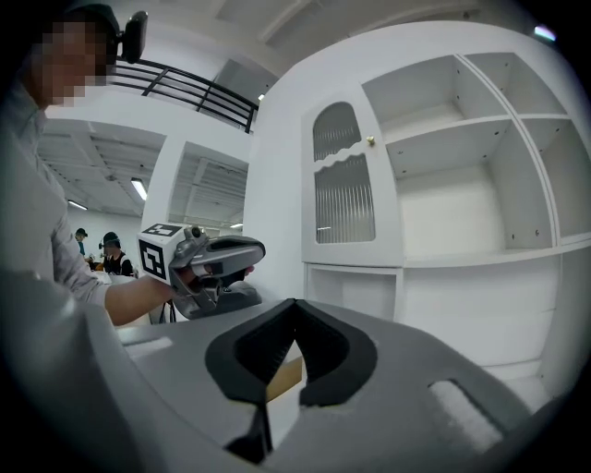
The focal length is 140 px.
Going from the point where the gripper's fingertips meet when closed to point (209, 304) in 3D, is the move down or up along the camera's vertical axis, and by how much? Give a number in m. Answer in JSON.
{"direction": "down", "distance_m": 0.066}

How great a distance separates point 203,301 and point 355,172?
45.7 cm

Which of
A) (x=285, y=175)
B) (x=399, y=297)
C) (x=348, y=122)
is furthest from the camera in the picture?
(x=285, y=175)

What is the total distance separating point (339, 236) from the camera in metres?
0.381

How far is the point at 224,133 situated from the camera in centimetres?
133.0

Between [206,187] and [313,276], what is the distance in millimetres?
2636

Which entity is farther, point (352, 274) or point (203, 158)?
point (203, 158)

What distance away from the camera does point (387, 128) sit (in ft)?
1.552

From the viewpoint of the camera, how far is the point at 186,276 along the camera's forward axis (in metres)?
0.169

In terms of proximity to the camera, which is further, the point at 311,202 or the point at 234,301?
the point at 234,301

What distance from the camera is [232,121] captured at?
1573 millimetres

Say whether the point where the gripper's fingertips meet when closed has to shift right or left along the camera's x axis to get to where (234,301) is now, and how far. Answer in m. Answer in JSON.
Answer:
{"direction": "left", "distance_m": 0.309}

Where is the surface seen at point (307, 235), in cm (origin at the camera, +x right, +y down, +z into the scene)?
(3.8, 0.1, 44.9)

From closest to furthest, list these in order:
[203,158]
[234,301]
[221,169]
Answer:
[234,301]
[203,158]
[221,169]

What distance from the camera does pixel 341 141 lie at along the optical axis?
0.385 m

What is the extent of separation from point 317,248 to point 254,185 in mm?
1190

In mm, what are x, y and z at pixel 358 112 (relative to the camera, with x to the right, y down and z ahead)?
(198, -388, 335)

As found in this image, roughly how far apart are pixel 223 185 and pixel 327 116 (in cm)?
230.8

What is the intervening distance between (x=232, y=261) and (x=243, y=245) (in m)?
0.030

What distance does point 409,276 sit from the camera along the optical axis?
40.3cm

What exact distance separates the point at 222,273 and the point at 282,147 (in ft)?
3.807

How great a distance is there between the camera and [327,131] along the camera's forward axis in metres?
0.428

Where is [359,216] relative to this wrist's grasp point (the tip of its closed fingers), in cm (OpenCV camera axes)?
(17.1, -10.0, 23.4)

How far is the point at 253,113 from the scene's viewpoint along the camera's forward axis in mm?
1739

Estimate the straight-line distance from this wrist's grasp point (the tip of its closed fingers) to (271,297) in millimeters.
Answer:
988

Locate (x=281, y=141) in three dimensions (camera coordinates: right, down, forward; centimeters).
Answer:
(-12.8, -79.4, 105.9)

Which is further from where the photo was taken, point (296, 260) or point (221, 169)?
point (221, 169)
